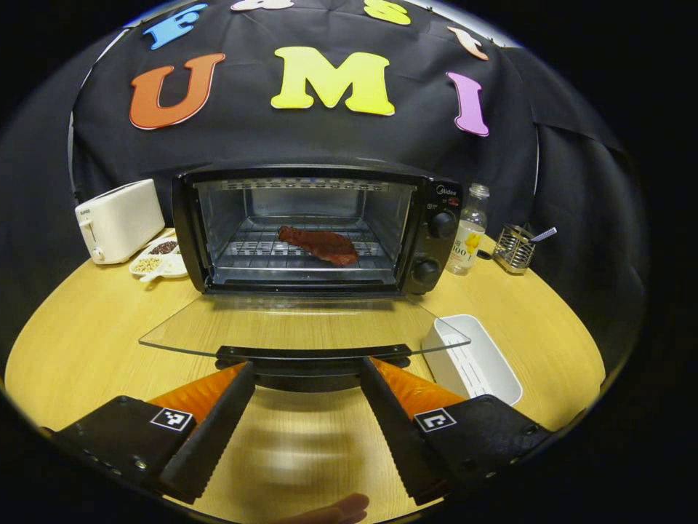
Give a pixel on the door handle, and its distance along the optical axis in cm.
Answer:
[313,356], 14.4 cm

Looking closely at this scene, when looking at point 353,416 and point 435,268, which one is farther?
point 435,268

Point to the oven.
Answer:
(315, 229)

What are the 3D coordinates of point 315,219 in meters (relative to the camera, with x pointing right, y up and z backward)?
(-0.065, 0.096, -0.449)

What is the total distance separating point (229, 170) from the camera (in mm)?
189

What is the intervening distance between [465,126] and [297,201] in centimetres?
59.2

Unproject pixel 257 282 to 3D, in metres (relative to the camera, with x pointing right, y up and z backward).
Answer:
(-0.113, -0.028, -0.272)

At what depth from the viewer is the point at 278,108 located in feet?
1.449

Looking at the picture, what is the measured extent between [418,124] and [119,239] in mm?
789

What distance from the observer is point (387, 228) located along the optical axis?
324mm

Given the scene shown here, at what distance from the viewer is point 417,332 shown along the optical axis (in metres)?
0.272

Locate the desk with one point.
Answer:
(67, 342)

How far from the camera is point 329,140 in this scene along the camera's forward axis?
0.512 m

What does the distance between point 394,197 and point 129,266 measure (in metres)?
0.457

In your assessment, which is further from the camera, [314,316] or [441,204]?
[314,316]

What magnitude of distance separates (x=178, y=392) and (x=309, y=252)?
26.2 centimetres

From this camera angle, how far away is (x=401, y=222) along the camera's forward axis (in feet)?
0.881

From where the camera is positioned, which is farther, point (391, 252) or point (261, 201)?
point (261, 201)

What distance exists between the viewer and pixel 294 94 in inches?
17.10

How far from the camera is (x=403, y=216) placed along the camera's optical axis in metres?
0.262
